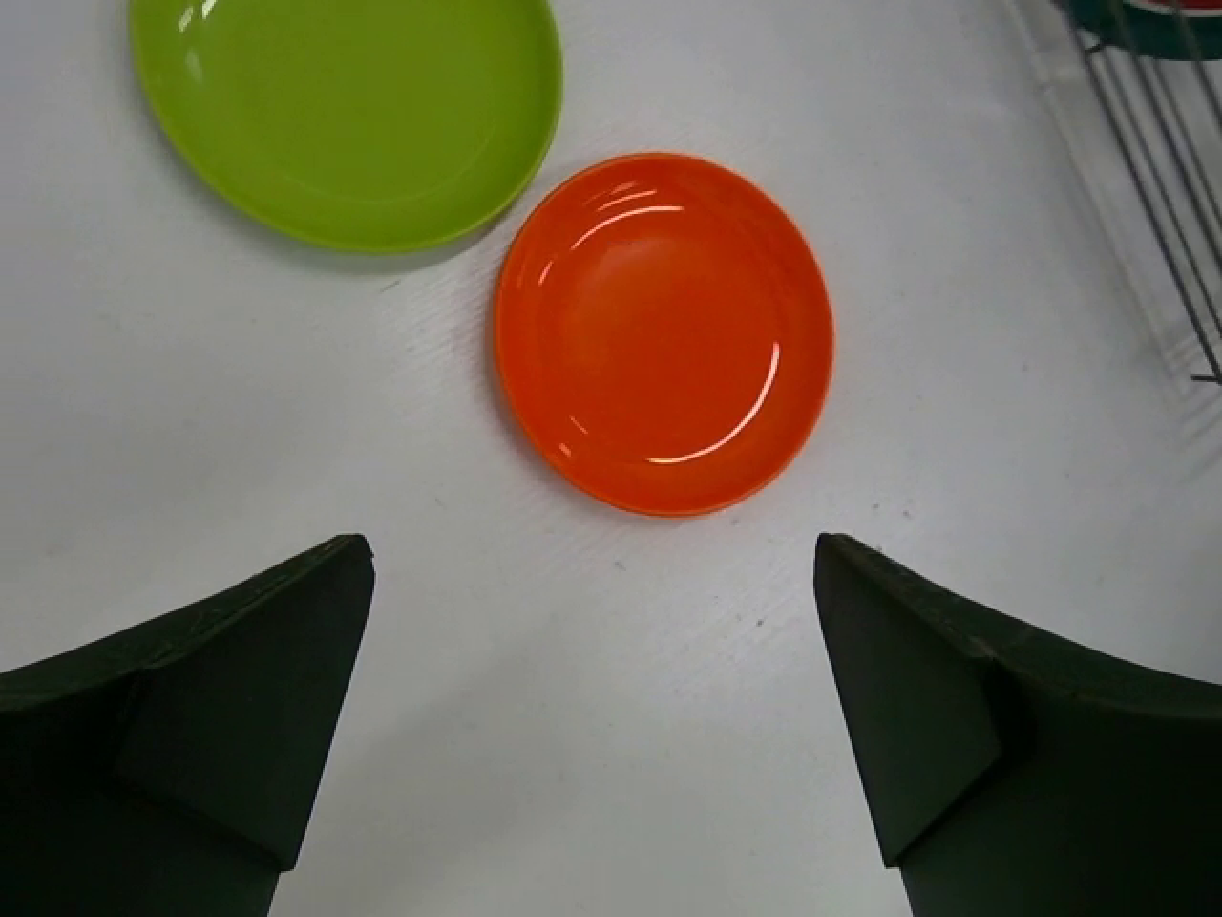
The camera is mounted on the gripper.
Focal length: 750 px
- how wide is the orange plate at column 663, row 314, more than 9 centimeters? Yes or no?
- yes
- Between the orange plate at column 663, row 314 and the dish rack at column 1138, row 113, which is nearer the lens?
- the orange plate
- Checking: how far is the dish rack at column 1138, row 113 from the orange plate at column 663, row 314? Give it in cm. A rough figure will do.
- 31 centimeters
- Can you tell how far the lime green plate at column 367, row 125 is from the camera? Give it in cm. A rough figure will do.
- 28 centimeters
